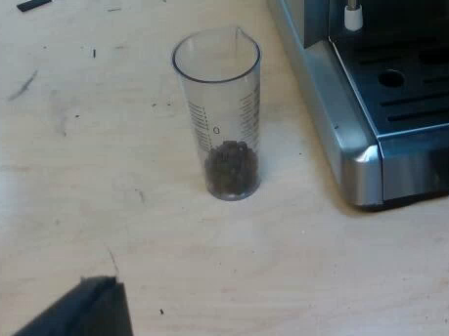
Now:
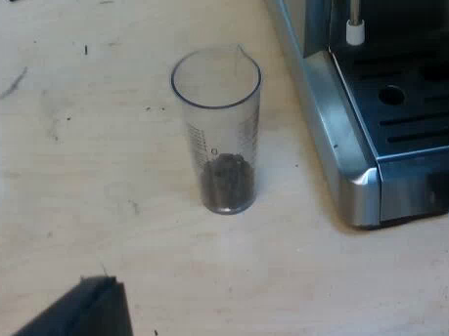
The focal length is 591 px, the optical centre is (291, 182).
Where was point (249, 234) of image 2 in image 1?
[254, 218]
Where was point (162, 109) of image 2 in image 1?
[168, 105]
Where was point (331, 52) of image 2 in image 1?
[331, 41]
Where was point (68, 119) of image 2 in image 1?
[77, 116]
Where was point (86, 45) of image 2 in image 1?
[94, 49]
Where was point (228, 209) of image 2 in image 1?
[233, 195]
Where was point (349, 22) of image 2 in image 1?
[347, 8]
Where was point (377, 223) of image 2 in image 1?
[380, 202]
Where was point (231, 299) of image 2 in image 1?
[236, 279]
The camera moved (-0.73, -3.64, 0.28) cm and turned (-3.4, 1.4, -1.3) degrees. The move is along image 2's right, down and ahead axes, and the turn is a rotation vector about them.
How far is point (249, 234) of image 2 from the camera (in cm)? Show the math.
Same point in image 1: (254, 218)
Lens distortion: small
Corrected for the turn = (254, 218) rotated by (3.4, -1.4, 1.3) degrees = (239, 182)
Parallax in y = 182 - 234 = -52 px
Pixels from centre = 182 - 182 = 0 px
Depth = (focal length * move down - pixels from centre * move ahead) / parallax = (591 * (-3.64) - 0 * 0.28) / (-52) = (-2151.24 - 0) / (-52) = -2151.24 / (-52) = 41.4 cm
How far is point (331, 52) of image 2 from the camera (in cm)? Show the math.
Same point in image 1: (331, 41)
Lens distortion: small
Corrected for the turn = (331, 41) rotated by (3.4, -1.4, 1.3) degrees = (321, 4)
Parallax in y = 4 - 52 = -48 px
Pixels from centre = 4 - 182 = -178 px
Depth = (focal length * move down - pixels from centre * move ahead) / parallax = (591 * (-3.64) - (-178) * 0.28) / (-48) = (-2151.24 - (-49.84)) / (-48) = -2101.4 / (-48) = 43.8 cm
